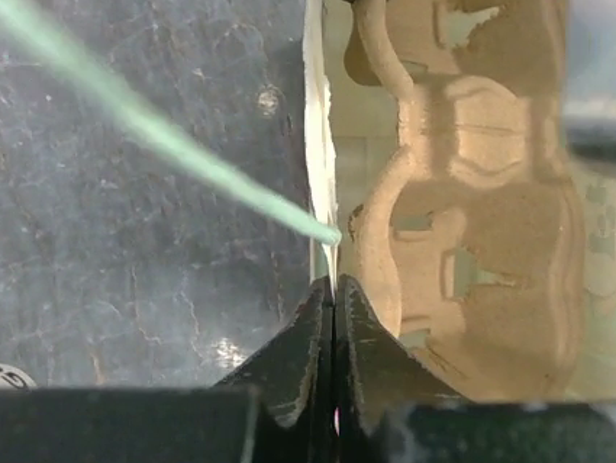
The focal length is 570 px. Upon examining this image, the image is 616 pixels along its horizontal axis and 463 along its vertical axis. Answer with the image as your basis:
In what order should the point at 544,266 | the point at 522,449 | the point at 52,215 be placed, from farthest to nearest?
the point at 52,215 → the point at 544,266 → the point at 522,449

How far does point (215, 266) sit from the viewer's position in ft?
1.259

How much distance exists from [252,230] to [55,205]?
0.417ft

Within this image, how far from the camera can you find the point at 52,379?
37.4cm

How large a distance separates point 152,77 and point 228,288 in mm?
148

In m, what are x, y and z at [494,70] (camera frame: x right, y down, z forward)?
(0.071, -0.061, 0.210)

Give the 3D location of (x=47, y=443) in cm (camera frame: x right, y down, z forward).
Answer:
(-1.5, 1.2, 3.4)

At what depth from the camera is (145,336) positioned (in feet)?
1.245

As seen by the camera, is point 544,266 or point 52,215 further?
point 52,215

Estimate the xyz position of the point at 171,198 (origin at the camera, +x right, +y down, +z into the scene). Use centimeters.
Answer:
(-9.0, -2.2, 38.1)

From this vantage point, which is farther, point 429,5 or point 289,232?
point 289,232

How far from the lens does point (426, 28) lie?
0.220m

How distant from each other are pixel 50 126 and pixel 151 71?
74 millimetres

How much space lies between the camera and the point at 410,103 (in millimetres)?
172

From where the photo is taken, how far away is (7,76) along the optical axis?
0.373 meters

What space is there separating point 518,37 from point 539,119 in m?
0.038

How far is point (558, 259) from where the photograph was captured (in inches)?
8.29

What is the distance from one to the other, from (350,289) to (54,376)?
0.306 meters

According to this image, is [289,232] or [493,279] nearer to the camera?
[493,279]

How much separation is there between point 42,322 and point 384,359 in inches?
13.27

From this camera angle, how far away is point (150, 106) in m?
0.380

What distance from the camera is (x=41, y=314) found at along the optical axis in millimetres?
374

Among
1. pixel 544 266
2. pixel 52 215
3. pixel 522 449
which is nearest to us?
pixel 522 449
